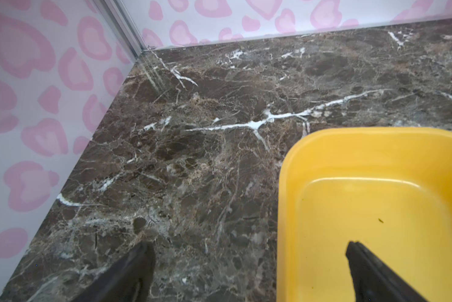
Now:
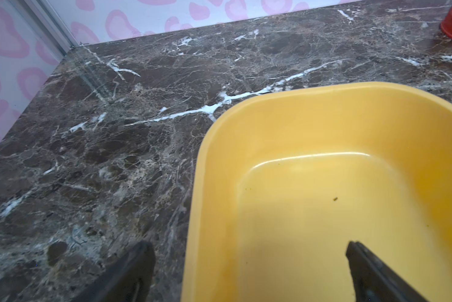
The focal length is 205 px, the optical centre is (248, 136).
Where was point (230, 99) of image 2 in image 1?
[273, 117]
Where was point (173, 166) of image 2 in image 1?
[223, 172]
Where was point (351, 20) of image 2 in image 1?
[400, 45]
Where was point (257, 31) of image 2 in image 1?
[303, 49]
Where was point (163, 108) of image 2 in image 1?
[216, 119]
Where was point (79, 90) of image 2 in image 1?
[149, 93]
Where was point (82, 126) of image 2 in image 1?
[153, 126]
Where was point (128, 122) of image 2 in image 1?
[188, 127]
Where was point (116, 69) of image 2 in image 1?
[178, 76]
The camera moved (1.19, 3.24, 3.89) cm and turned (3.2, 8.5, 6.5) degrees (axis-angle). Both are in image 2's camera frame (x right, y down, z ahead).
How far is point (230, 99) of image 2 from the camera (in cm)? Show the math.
In image 1: (273, 117)
Lens distortion: small
Without the rotation = (273, 117) rotated by (-3.2, -8.5, -6.5) degrees = (241, 128)
Disparity in y = 128 - 99 = 29 px
Pixels from centre = 128 - 136 = -8 px
Depth = (focal length × move down - pixels from centre × move ahead) / disparity = (205 × 3.24 - (-8) × 3.89) / 29 = (664.2 - (-31.12)) / 29 = 695.32 / 29 = 24.0 cm
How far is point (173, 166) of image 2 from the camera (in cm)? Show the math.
In image 1: (223, 172)
Lens distortion: small
Without the rotation = (223, 172) rotated by (-3.2, -8.5, -6.5) degrees = (196, 190)
Disparity in y = 190 - 166 = 24 px
Pixels from centre = 190 - 136 = 54 px
Depth = (focal length × move down - pixels from centre × move ahead) / disparity = (205 × 3.24 - 54 × 3.89) / 24 = (664.2 - 210.06) / 24 = 454.14 / 24 = 18.9 cm
